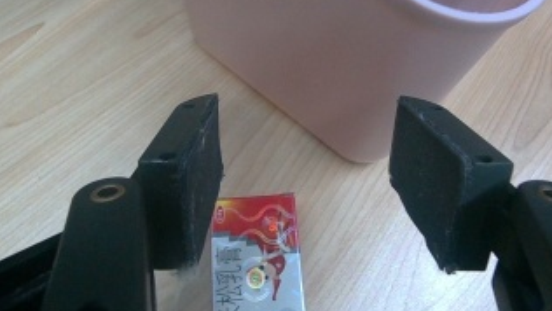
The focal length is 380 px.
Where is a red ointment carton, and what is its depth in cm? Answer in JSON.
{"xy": [257, 287], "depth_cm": 16.2}
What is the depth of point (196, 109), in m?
0.096
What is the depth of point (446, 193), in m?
0.079
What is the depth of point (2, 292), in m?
0.061
